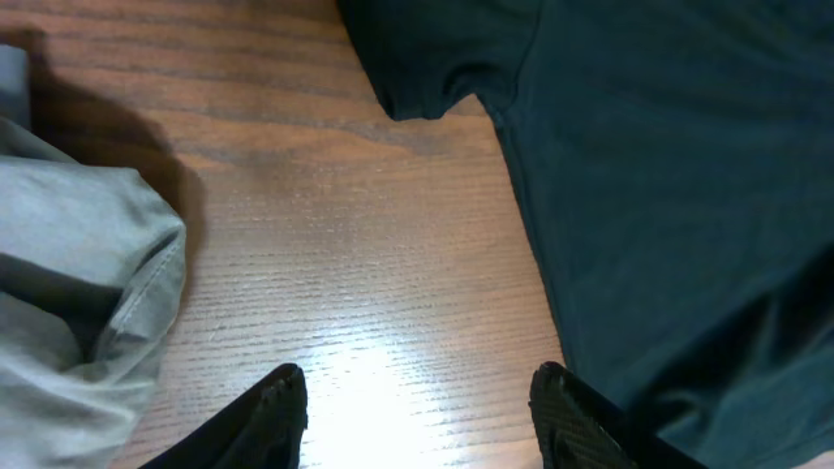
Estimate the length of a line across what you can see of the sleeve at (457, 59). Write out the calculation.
Actual size ≈ 8.3 cm
Edge pixels: (361, 59), (523, 59)
Size in pixels = 523 − 361 = 162 px
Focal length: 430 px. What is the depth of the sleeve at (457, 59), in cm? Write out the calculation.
Depth = focal length × actual size ÷ size in pixels = 430 × 8.3 ÷ 162 = 22.0 cm
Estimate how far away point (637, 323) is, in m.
0.261
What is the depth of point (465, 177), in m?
0.222
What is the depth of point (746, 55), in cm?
25.6
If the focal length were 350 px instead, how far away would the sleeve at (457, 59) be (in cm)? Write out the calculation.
Depth = focal length × actual size ÷ size in pixels = 350 × 8.3 ÷ 162 = 17.9 cm
